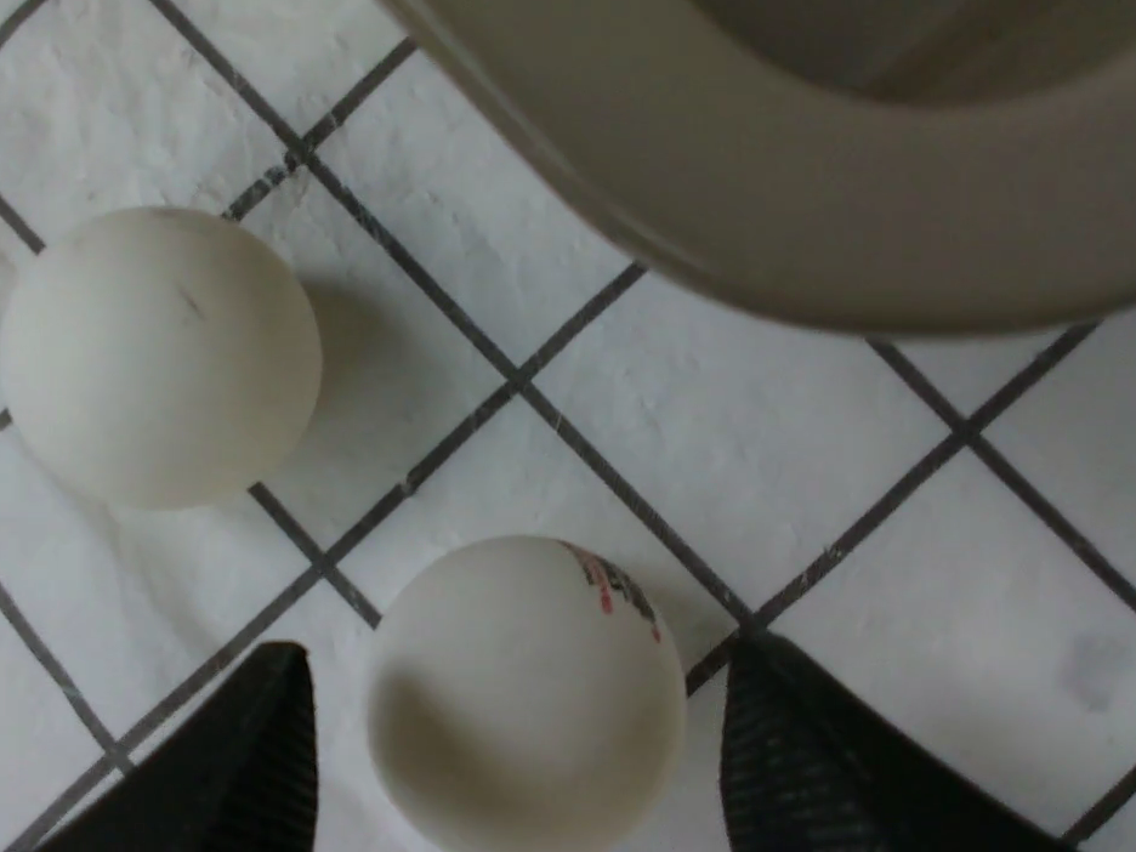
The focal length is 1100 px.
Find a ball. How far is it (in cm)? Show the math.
Position in the image: (160, 334)
Edges: (0, 358), (321, 358)
Size in the image = 321 - 0 = 321 px
Physical size ≈ 4.0 cm
Distance = focal length × physical size / size in the image = 1100 × 4.0 / 321 = 13.7 cm
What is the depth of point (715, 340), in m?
0.17
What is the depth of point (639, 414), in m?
0.17
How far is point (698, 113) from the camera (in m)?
0.07
